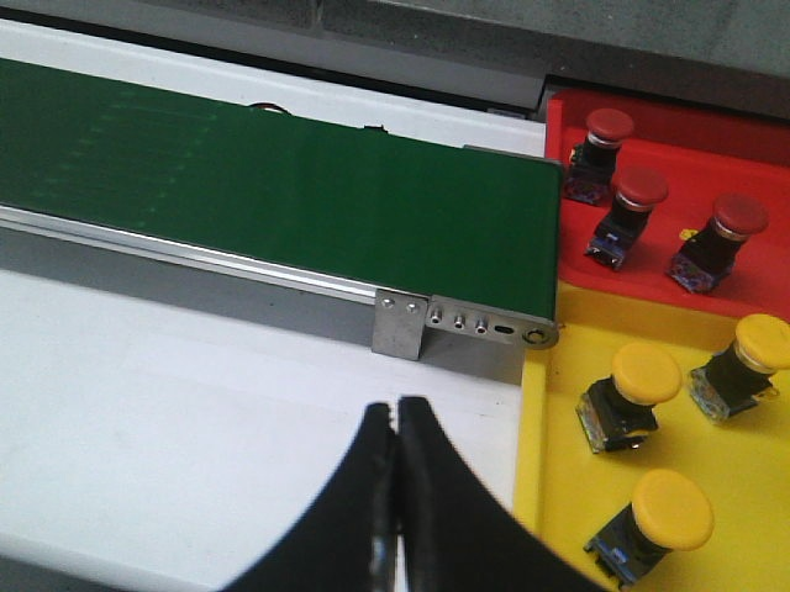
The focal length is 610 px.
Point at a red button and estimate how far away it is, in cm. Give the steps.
Position in the image: (742, 215)
Endpoints: (714, 214), (767, 214)
Size in pixels = 767 - 714 = 53 px
Physical size: about 3.6 cm
Distance = focal length * physical size / size in pixels = 610 * 3.6 / 53 = 41.4 cm
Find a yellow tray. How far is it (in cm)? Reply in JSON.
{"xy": [572, 487], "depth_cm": 36.9}
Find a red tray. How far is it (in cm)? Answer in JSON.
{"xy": [709, 154], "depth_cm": 59.0}
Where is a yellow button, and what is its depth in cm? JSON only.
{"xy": [673, 512], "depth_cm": 28.8}
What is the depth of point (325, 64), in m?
0.626
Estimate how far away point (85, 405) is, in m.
0.384
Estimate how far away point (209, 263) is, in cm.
38.4
